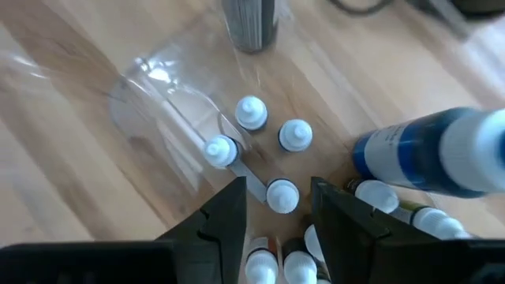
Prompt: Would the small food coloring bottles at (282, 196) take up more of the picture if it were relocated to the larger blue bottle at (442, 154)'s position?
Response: yes

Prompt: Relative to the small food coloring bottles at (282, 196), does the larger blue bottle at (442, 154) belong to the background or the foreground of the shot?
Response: the foreground

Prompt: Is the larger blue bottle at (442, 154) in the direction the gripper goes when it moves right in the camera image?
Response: yes

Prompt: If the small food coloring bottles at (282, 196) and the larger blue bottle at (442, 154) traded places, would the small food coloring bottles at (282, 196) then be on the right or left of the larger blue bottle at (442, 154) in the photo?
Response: right

